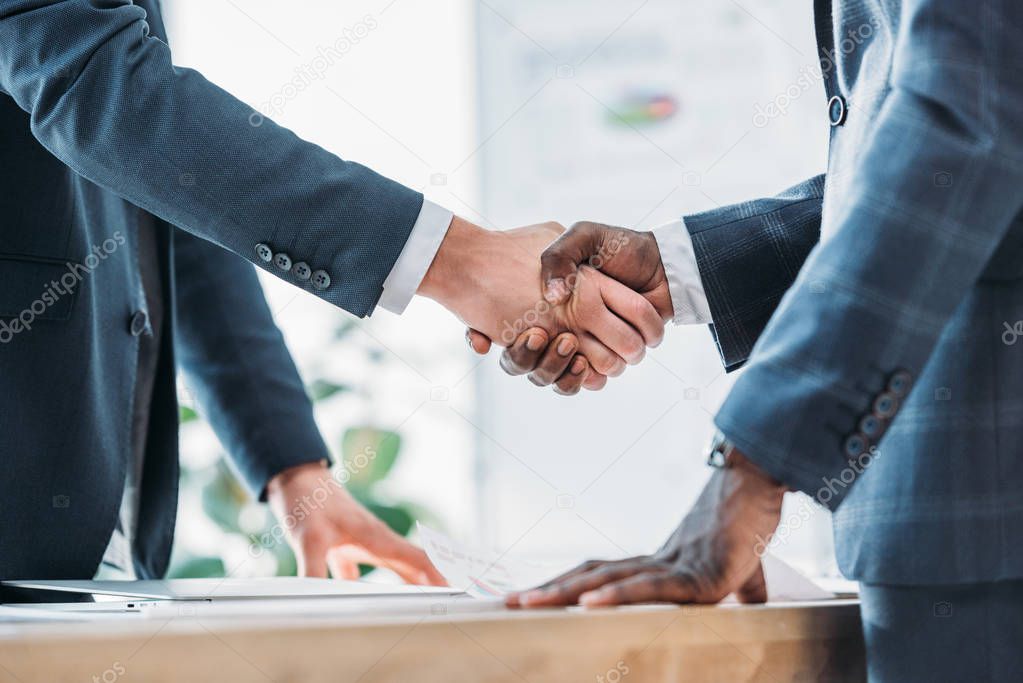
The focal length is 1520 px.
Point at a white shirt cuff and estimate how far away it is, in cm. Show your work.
Position in the image: (415, 257)
Edges: (389, 310), (441, 207)
Apparent size = sqrt((441 - 389)^2 + (310 - 207)^2) = 115 px
Physical size ≈ 8.1 cm
Depth = focal length * physical size / apparent size = 1520 * 8.1 / 115 = 107.1 cm
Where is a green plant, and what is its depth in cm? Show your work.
Position in the image: (351, 469)
Edges: (169, 572), (386, 428)
Apparent size = sqrt((386 - 169)^2 + (572 - 428)^2) = 260 px
Physical size ≈ 38.2 cm
Depth = focal length * physical size / apparent size = 1520 * 38.2 / 260 = 223.3 cm
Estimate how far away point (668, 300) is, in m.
1.20
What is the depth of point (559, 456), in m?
2.35
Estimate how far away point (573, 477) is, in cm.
233.4
